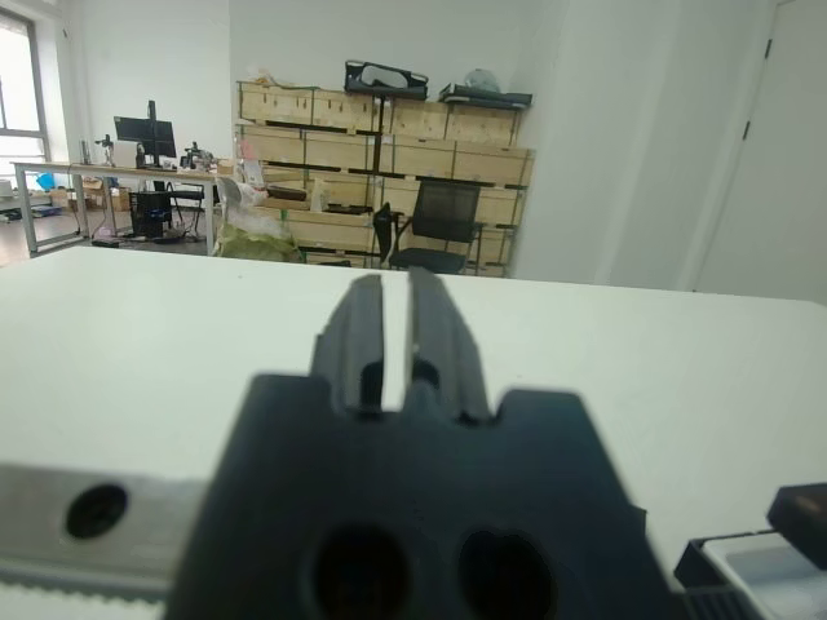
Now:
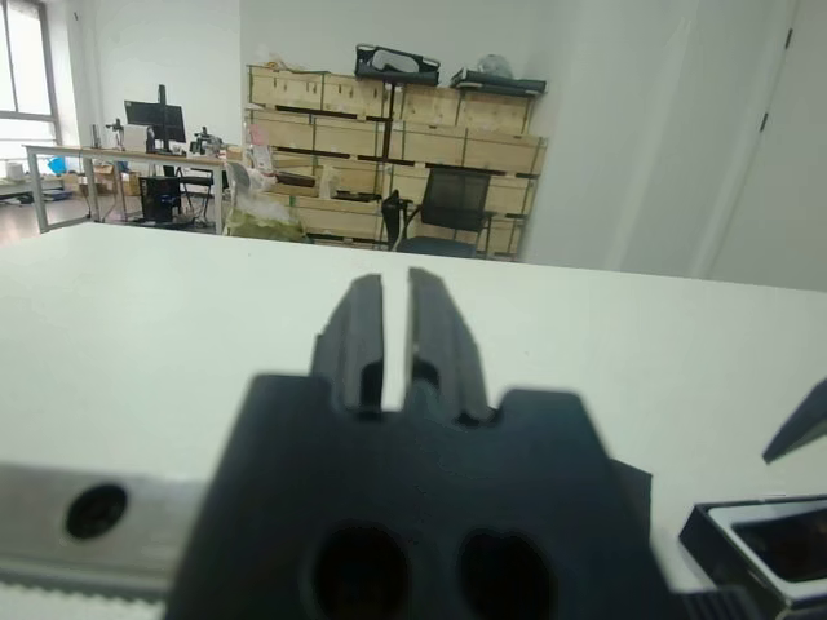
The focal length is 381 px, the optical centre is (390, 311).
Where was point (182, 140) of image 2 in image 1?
[173, 155]
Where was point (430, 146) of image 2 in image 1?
[420, 159]
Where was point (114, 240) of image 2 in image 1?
[102, 263]
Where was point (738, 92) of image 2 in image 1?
[720, 102]
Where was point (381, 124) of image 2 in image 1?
[371, 138]
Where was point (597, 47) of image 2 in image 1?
[581, 61]
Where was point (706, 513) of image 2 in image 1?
[700, 548]
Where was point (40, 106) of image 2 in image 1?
[29, 122]
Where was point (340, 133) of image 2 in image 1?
[330, 147]
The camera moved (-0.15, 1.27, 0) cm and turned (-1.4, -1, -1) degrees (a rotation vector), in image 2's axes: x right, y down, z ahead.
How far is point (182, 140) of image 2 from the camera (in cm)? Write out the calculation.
In image 1: (173, 155)
Lens distortion: small
Corrected for the turn = (173, 155) rotated by (1.4, 1, 1) degrees = (182, 142)
Parallax in y = 142 - 140 = 2 px, too small to triangulate
Estimated depth ~ 291.0 cm
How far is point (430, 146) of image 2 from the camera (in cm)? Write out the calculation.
In image 1: (420, 159)
Lens distortion: small
Corrected for the turn = (420, 159) rotated by (1.4, 1, 1) degrees = (430, 148)
Parallax in y = 148 - 146 = 2 px, too small to triangulate
Estimated depth ~ 233.6 cm
